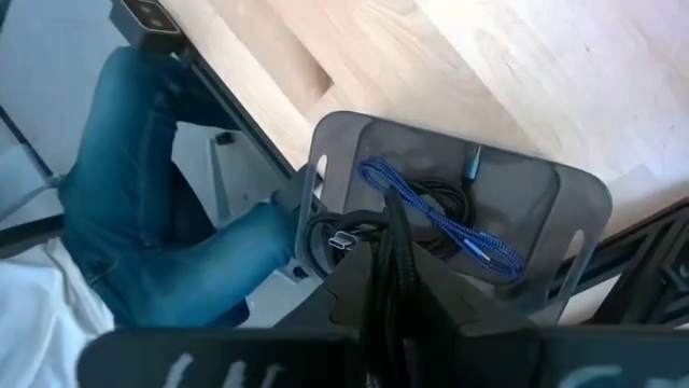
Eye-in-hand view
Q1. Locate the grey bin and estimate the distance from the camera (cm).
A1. [575, 225], 28 centimeters

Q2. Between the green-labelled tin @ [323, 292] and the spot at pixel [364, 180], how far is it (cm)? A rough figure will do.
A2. not visible

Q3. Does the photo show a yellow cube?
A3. no

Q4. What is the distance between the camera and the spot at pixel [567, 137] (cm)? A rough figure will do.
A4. approximately 27 centimeters

